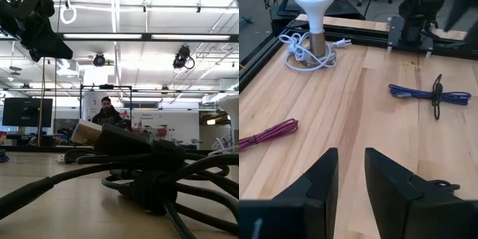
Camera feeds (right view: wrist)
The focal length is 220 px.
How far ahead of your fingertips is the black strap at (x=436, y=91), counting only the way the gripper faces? 365mm
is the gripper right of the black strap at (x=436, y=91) no
